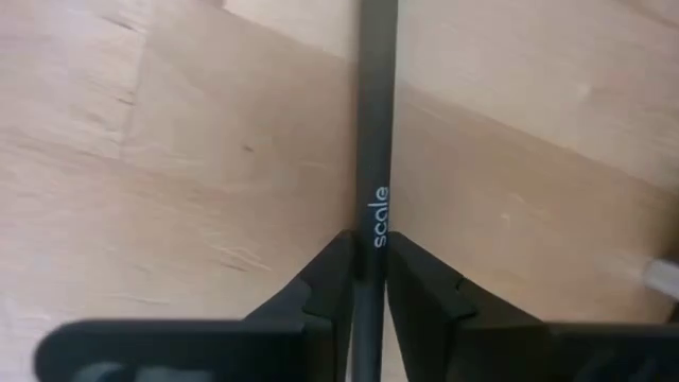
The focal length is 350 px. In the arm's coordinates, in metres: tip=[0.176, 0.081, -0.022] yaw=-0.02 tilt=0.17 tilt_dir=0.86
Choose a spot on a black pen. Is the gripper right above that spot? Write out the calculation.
Black pen: at (373, 159)
Where the gripper would land: (372, 248)
Error right in the image ≈ -0.004 m
Error up in the image ≈ 0.030 m
Image right, in the arm's axes = (cos(yaw), sin(yaw)) = (cos(-0.02), sin(-0.02)) = (1.000, -0.020)
Image up, in the arm's axes = (-sin(yaw), cos(yaw)) = (0.020, 1.000)
Move = error right × image right + error up × image up = -0.004 × (1.000, -0.020) + 0.030 × (0.020, 1.000) = (-0.003, 0.030) m
New position = tip + move = (0.176, 0.081) + (-0.003, 0.030) = (0.173, 0.111) m
Length of the move = √((-0.003)² + 0.030²) = 0.030 m
Lined up (within 0.02 m)? 0.030 ≥ 0.02, so no
